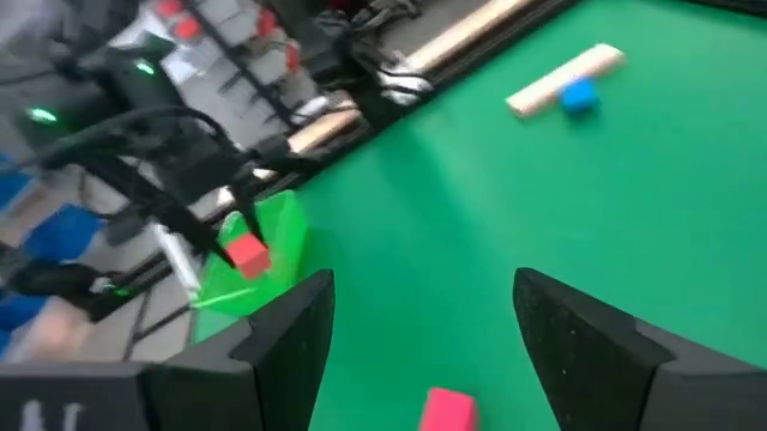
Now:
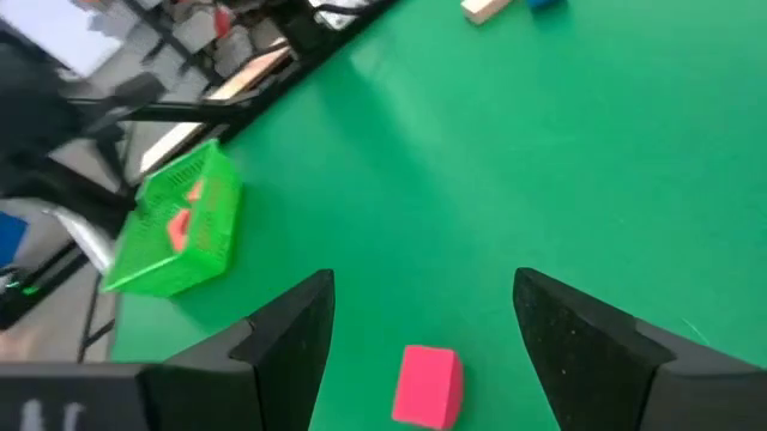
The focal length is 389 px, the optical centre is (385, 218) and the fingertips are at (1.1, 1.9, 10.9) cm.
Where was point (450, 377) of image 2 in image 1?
[467, 419]
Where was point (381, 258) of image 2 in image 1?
[419, 309]
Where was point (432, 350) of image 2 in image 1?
[453, 393]
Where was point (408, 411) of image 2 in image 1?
out of view
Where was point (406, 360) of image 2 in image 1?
[430, 400]
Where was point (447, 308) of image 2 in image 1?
[470, 361]
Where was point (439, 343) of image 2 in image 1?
[460, 389]
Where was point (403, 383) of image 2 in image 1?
[428, 418]
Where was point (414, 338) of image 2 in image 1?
[438, 383]
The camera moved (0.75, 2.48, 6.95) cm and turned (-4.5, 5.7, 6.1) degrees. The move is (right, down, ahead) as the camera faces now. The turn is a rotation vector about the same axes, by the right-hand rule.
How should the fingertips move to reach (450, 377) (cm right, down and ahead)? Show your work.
In image 1: (467, 419)
Lens distortion: small
Corrected for the turn = (467, 419) rotated by (4.5, -5.7, -6.1) degrees = (443, 371)
Parallax in x = 443 - 450 = -7 px, too small to triangulate
Depth by eye ≈ 19.8 cm
Right of the camera = (x - centre x) · depth / focal length = (450 - 385) · 19.8 / 389 = 3.3 cm
Down from the camera = (y - centre y) · depth / focal length = (377 - 218) · 19.8 / 389 = 8.1 cm
From the fingertips = (right, down, depth) - fingertips = (3.3, 8.1, 19.8) - (1.1, 1.9, 10.9) = (2.2, 6.2, 8.9) cm
Between the fingers? no
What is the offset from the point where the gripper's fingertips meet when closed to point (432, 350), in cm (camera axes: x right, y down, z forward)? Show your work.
In image 1: (453, 393)
Lens distortion: small
Corrected for the turn = (453, 393) rotated by (4.5, -5.7, -6.1) degrees = (428, 350)
Parallax in x = 428 - 432 = -4 px, too small to triangulate
Depth by eye ≈ 20.9 cm
Right of the camera = (x - centre x) · depth / focal length = (432 - 385) · 20.9 / 389 = 2.5 cm
Down from the camera = (y - centre y) · depth / focal length = (350 - 218) · 20.9 / 389 = 7.1 cm
From the fingertips = (right, down, depth) - fingertips = (2.5, 7.1, 20.9) - (1.1, 1.9, 10.9) = (1.4, 5.2, 10.0) cm
Between the fingers? no
